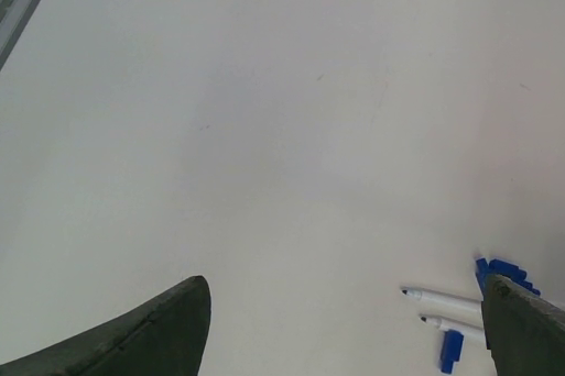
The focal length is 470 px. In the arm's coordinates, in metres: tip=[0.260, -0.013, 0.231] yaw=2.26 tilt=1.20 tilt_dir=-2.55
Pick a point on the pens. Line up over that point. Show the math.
Pens: at (443, 296)
Spot straight below the gripper: (273, 340)
Gap right in the image ≈ 0.141 m
Gap up in the image ≈ 0.038 m
Image right, in the arm's axes = (cos(yaw), sin(yaw)) = (cos(2.26), sin(2.26)) = (-0.636, 0.772)
Image up, in the arm's axes = (-sin(yaw), cos(yaw)) = (-0.772, -0.636)
Move = gap right × image right + gap up × image up = 0.141 × (-0.636, 0.772) + 0.038 × (-0.772, -0.636) = (-0.119, 0.085) m
New position = tip + move = (0.260, -0.013) + (-0.119, 0.085) = (0.141, 0.072) m
Length of the move = √((-0.119)² + 0.085²) = 0.146 m
Lined up already (within 0.02 m)? 0.146 ≥ 0.02, so no
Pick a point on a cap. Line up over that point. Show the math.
Cap: at (451, 351)
Spot straight below the gripper: (273, 340)
Gap right in the image ≈ 0.142 m
Gap up in the image ≈ -0.007 m
Image right, in the arm's axes = (cos(yaw), sin(yaw)) = (cos(2.26), sin(2.26)) = (-0.636, 0.772)
Image up, in the arm's axes = (-sin(yaw), cos(yaw)) = (-0.772, -0.636)
Move = gap right × image right + gap up × image up = 0.142 × (-0.636, 0.772) + (-0.007) × (-0.772, -0.636) = (-0.085, 0.114) m
New position = tip + move = (0.260, -0.013) + (-0.085, 0.114) = (0.175, 0.101) m
Length of the move = √((-0.085)² + 0.114²) = 0.142 m
Lined up already (within 0.02 m)? 0.142 ≥ 0.02, so no
